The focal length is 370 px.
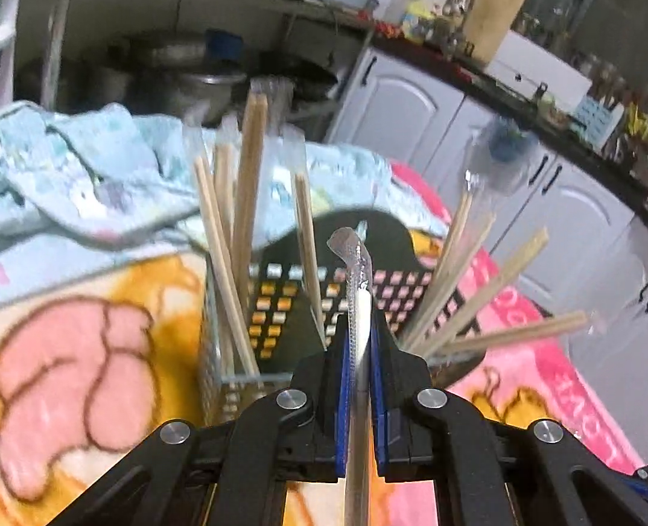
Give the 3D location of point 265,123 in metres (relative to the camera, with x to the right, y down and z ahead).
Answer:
(-0.027, -0.062, 0.157)

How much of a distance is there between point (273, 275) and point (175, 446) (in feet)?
0.535

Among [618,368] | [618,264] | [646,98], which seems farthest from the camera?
[646,98]

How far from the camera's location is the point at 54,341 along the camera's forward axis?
23.1 cm

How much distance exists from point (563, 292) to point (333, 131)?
1.209 m

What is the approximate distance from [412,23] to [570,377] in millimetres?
1736

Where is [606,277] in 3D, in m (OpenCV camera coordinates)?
(1.069, 0.075, 1.120)

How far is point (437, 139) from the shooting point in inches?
52.04

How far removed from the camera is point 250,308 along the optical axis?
236 millimetres

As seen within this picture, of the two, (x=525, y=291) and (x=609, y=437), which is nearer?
(x=609, y=437)

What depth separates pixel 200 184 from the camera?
0.164 m

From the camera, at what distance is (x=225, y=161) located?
184 mm

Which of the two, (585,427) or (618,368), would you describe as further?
(618,368)

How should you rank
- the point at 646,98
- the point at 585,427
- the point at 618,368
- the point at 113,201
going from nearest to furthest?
the point at 113,201 → the point at 585,427 → the point at 618,368 → the point at 646,98

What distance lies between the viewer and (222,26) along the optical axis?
106.4 cm

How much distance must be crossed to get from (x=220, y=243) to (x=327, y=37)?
4.696 ft

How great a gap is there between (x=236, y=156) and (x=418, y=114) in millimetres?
1296

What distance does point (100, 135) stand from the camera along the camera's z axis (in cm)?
36.1

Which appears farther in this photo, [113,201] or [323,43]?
[323,43]

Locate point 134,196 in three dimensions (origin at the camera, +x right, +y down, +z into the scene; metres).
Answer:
(-0.186, -0.062, 0.325)

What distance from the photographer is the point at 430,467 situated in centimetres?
6.6

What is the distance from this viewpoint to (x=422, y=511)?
0.239 metres

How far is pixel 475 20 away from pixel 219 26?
3.968 ft
